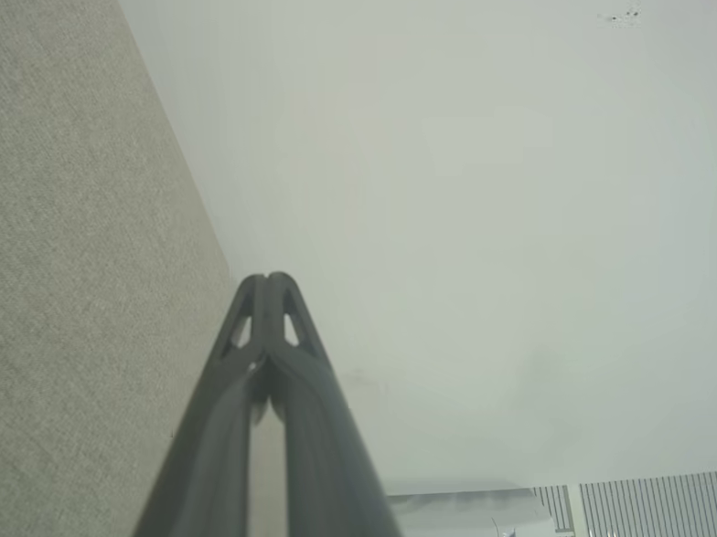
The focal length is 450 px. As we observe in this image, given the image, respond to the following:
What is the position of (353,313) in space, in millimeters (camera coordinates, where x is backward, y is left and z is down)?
(-834, 12, 81)

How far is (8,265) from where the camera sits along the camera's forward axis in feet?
0.555

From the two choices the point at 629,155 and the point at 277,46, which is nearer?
the point at 277,46

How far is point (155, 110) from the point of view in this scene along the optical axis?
330 millimetres

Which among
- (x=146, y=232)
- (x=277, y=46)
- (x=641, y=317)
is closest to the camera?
(x=146, y=232)

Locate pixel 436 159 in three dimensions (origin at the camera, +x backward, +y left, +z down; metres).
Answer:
(-0.657, -0.108, -0.157)

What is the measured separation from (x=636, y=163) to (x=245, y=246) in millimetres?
590

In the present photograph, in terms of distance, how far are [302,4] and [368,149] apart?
0.205 metres

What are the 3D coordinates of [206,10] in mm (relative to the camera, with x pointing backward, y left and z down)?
(-509, 183, -314)

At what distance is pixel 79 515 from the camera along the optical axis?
195mm

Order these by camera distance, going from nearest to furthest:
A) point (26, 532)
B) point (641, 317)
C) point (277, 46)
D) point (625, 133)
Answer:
point (26, 532)
point (277, 46)
point (625, 133)
point (641, 317)

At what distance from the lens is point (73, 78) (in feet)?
0.753

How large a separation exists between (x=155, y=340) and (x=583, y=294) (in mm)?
769

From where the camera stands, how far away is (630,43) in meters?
0.586

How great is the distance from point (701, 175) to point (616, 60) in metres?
0.244

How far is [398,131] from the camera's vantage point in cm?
62.7

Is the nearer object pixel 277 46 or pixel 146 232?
pixel 146 232

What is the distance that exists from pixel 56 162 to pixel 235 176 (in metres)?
0.448

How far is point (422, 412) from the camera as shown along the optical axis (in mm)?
1030

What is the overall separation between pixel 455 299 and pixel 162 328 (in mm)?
619

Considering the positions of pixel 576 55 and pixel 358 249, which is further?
pixel 358 249

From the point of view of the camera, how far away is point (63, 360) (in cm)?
19.4

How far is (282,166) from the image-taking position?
2.107 ft
